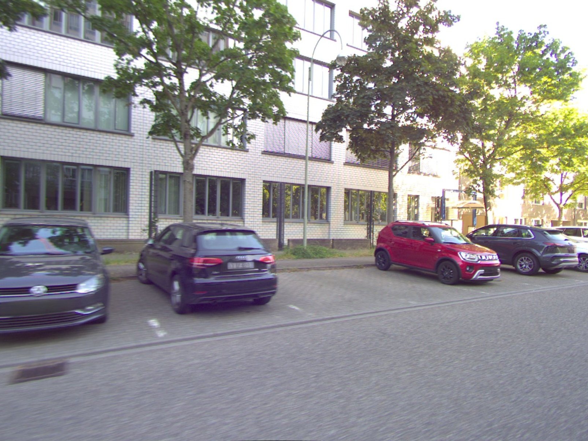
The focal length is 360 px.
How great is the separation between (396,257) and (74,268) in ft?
29.5

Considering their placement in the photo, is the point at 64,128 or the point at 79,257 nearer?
the point at 79,257

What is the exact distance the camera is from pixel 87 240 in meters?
6.54

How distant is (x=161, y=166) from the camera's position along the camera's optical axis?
54.0 ft

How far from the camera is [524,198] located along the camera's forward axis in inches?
1336

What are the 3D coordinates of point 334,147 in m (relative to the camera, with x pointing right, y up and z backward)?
(2.45, 4.23, -21.97)

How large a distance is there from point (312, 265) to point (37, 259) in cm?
777

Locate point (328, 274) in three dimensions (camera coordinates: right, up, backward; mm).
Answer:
(982, -1471, -10359)

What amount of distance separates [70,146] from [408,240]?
13523 mm

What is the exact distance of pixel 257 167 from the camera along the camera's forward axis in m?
19.1

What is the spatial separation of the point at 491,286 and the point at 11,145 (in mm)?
16868

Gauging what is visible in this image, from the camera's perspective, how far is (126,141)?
15.6 meters

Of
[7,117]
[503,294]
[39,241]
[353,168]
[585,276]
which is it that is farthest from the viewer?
[353,168]

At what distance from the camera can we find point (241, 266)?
5.74m

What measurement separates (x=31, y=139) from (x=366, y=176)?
1777cm

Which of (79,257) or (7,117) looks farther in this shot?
(7,117)

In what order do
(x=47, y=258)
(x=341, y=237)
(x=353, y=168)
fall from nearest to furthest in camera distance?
(x=47, y=258), (x=341, y=237), (x=353, y=168)

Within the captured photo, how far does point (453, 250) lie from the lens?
963 cm

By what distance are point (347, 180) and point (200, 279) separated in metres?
18.0

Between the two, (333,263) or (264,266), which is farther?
(333,263)

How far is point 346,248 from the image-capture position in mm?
15336

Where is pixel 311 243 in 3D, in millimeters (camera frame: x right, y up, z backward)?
(662, -867, -14369)

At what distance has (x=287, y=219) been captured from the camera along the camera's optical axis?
20291 mm
